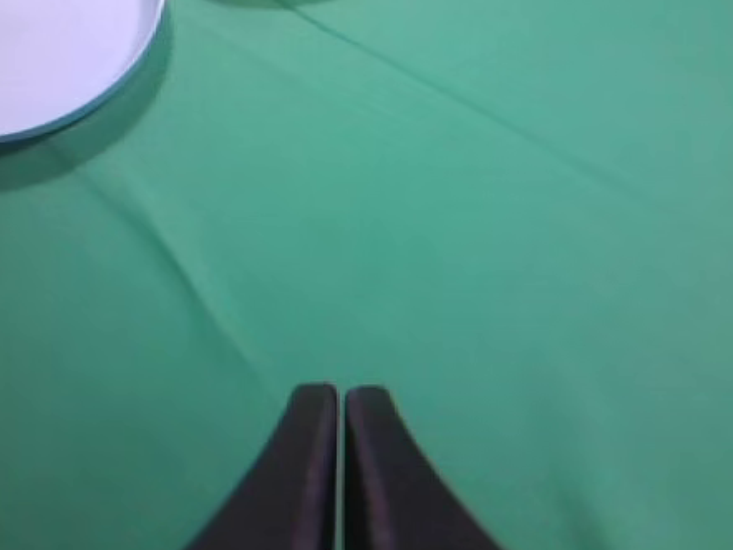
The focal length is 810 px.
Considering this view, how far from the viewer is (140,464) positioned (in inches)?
15.54

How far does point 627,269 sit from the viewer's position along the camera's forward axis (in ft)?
1.417

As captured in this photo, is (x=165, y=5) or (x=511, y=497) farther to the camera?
(x=165, y=5)

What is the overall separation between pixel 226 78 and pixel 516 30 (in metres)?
0.177

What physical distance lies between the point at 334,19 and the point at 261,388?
0.231 meters

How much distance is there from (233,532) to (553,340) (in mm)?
357

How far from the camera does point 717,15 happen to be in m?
0.484

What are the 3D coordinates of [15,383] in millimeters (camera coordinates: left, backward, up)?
(175, -409, -54)

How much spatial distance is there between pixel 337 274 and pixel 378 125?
94 mm

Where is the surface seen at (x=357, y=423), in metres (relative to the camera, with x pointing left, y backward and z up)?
(0.001, -0.103, -0.018)

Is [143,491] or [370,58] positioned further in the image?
[370,58]

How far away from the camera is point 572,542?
1.272 ft

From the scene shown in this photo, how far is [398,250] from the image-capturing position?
0.436m

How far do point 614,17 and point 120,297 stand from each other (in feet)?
1.084

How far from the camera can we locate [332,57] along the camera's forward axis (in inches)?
18.82

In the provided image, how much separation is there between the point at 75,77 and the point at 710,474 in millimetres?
396

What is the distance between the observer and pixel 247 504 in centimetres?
8.5

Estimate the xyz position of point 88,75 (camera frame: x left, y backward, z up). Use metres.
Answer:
(0.163, -0.465, 0.117)

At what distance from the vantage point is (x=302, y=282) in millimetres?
428

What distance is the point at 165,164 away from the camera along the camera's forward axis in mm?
452
